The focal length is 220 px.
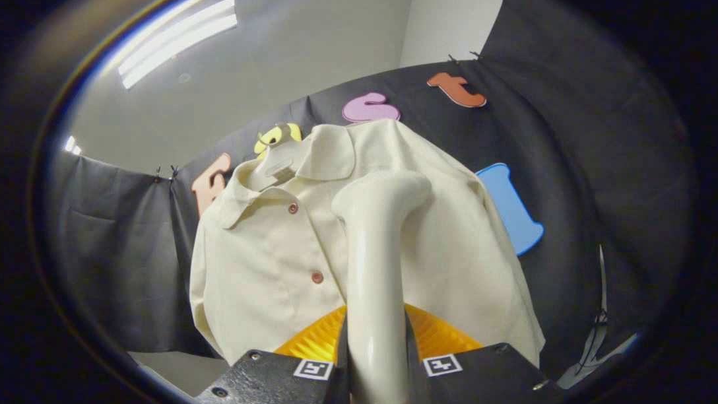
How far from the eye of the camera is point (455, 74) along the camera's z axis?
74.3cm

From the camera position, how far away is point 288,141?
1.121 feet

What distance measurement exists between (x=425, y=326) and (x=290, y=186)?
23.1cm

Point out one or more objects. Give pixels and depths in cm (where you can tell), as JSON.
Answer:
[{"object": "hanger", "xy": [278, 162]}, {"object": "garment steamer", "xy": [373, 257]}, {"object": "shirt", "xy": [268, 264], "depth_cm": 23.0}]

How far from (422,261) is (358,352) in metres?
0.135

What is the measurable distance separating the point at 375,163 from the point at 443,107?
0.598 m

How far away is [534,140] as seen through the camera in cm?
52.3

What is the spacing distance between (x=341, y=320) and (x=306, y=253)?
12.5 centimetres

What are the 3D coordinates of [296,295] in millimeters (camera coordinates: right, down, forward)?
(-70, 114, 207)

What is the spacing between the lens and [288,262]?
0.741 feet

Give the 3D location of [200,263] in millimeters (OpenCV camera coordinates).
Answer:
(-253, 103, 258)

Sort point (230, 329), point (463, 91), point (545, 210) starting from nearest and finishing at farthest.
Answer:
point (230, 329) → point (545, 210) → point (463, 91)

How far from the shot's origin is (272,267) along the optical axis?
0.227 m

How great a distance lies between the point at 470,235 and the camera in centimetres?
19.6

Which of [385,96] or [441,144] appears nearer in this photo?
[441,144]

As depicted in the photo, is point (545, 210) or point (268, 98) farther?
point (268, 98)

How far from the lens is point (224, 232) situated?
0.267 meters

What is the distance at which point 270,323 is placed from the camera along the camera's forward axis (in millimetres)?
195
